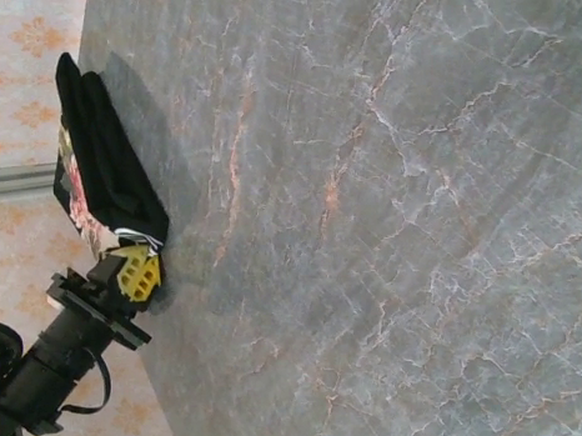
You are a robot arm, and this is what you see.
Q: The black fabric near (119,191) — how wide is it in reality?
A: about 5.6 centimetres
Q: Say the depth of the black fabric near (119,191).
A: about 48.7 centimetres
